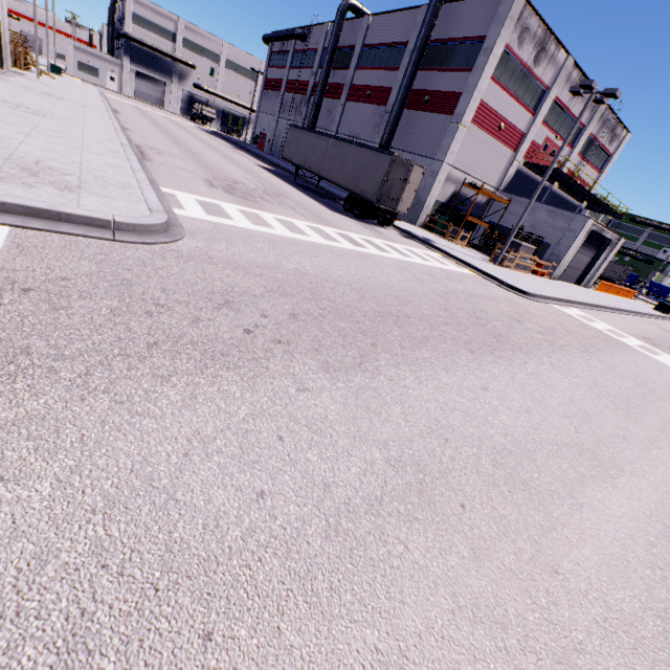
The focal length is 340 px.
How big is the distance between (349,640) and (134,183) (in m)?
10.7

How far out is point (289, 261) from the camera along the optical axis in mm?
8625

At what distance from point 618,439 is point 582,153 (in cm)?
3925

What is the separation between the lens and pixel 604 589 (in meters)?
3.13

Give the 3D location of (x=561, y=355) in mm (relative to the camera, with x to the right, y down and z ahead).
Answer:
(6496, 585, 9602)

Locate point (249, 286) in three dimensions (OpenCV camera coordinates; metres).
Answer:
(-1.63, -0.93, 6.41)

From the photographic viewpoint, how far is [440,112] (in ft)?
83.3

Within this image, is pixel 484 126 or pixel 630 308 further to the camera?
pixel 630 308

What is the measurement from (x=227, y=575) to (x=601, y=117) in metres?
45.1

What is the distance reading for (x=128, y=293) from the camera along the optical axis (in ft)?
15.6

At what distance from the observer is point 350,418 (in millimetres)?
4039

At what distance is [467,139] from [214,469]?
29495 mm

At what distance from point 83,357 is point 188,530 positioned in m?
2.21

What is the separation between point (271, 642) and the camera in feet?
6.57

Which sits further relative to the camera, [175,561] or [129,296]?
[129,296]

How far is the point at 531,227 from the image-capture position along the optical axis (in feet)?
90.8

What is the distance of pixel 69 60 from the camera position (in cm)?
5656

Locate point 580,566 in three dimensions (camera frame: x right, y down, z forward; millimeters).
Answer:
(2397, 2264, 3271)

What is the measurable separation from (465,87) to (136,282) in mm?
27555

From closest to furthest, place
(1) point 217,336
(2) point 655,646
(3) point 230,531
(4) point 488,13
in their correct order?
(3) point 230,531
(2) point 655,646
(1) point 217,336
(4) point 488,13

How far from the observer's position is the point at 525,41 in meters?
23.0

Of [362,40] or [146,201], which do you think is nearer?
[146,201]

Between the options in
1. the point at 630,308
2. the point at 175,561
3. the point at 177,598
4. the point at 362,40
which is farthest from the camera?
the point at 362,40
